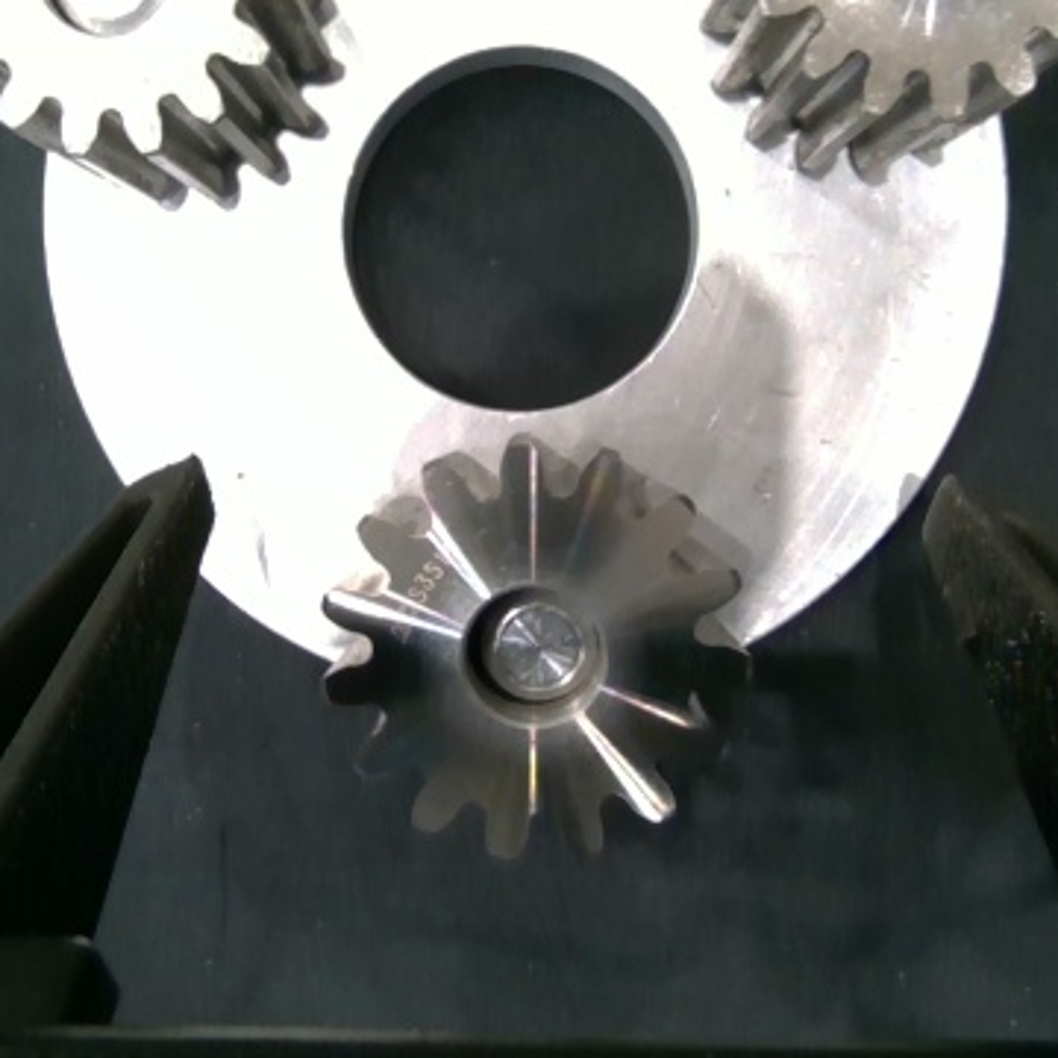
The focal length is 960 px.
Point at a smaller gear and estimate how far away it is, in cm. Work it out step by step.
Position in the image: (539, 659)
Opposite edges: (343, 660), (724, 633)
Span in pixels = sqrt((724 - 343)^2 + (660 - 633)^2) = 382 px
True span: about 4.4 cm
Depth = focal length * true span / span in pixels = 960 * 4.4 / 382 = 11.1 cm
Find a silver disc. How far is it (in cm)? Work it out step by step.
Position in the image: (780, 412)
Opposite edges: (60, 329), (985, 329)
Span in pixels = 985 - 60 = 925 px
True span: about 13.4 cm
Depth = focal length * true span / span in pixels = 960 * 13.4 / 925 = 13.9 cm
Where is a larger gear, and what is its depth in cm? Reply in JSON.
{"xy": [148, 86], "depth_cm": 11.0}
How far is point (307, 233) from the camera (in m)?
0.135
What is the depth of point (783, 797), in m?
0.153
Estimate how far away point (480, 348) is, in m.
0.144
